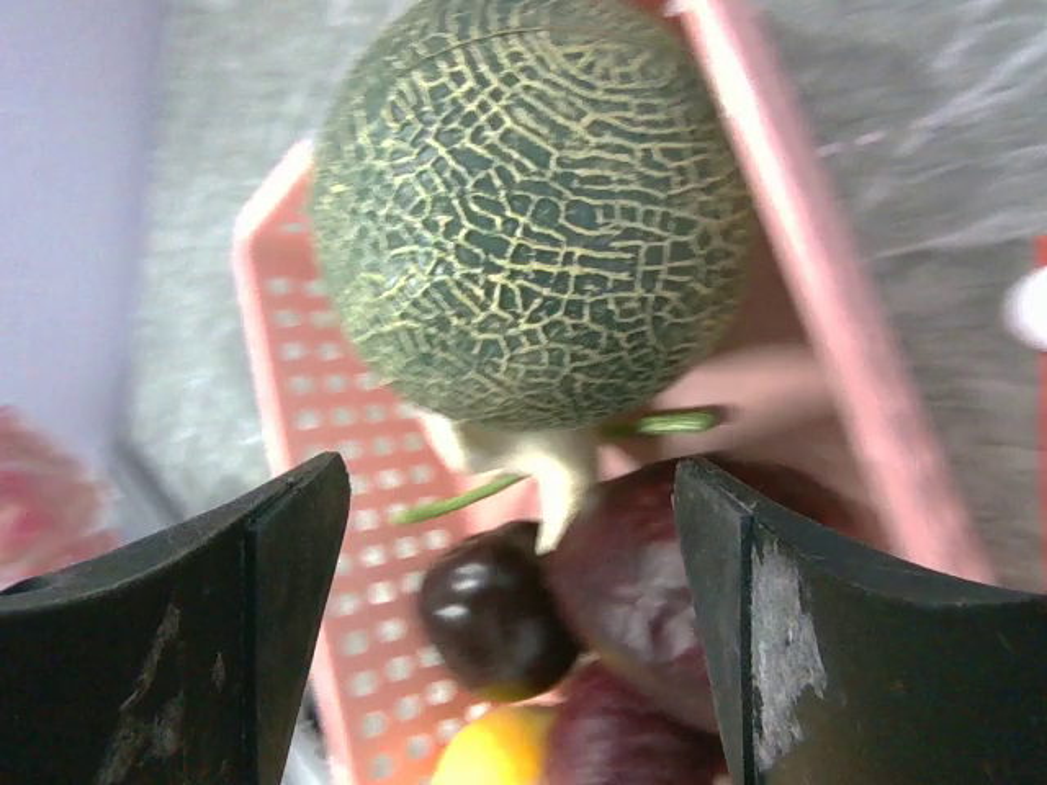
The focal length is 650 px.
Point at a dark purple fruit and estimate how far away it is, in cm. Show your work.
Pixel: (488, 614)
Edge pixels: (467, 538), (521, 700)
Apparent size = sqrt((521 - 467)^2 + (700 - 538)^2) = 171 px
Real size ≈ 5.9 cm
Depth = focal length * real size / apparent size = 650 * 5.9 / 171 = 22.4 cm
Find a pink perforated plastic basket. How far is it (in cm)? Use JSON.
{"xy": [808, 376], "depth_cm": 19.6}
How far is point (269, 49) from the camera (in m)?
0.414
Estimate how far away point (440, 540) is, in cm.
28.5
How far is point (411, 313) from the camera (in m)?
0.137
